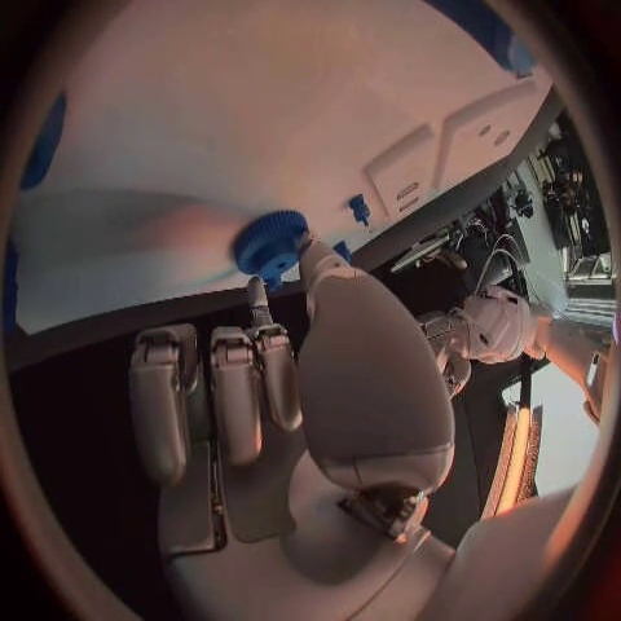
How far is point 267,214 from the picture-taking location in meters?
0.10

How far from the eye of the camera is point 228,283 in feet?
0.56

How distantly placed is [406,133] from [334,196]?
2.47 inches

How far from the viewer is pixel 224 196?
7.3 centimetres

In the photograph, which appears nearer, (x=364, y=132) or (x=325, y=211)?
(x=364, y=132)

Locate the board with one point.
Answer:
(259,117)

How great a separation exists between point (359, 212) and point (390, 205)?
4.4 centimetres

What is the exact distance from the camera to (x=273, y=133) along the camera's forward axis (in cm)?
5.5

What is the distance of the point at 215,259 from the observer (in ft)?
0.39

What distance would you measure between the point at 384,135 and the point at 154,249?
0.14m

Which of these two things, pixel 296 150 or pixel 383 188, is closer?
pixel 296 150

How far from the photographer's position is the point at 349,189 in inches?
4.62

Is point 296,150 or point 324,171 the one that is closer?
point 296,150

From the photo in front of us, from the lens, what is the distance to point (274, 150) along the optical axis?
0.208 ft

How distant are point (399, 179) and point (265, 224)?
106mm

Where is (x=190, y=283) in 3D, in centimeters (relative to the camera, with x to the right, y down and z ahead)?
(-9.9, -1.8, 13.0)

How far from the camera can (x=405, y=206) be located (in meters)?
0.16

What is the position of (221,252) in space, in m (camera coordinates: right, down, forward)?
(-0.062, -0.034, 0.117)
